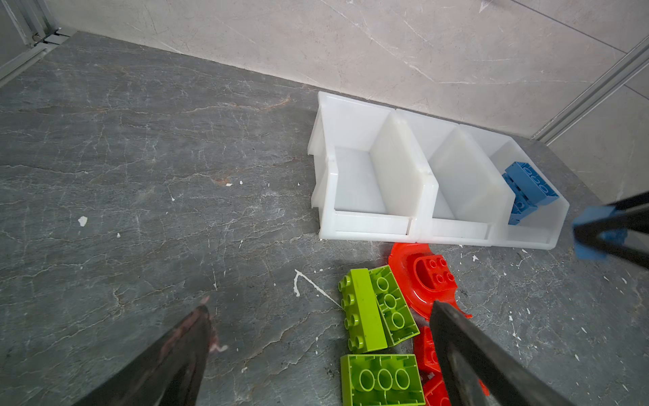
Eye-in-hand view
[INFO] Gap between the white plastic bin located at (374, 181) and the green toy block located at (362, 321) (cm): 4.0
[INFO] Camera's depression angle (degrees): 50
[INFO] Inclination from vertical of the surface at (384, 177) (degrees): 0
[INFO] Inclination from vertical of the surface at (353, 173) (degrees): 89
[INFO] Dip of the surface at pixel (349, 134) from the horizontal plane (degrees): 90
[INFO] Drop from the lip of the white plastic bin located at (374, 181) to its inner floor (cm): 7.9
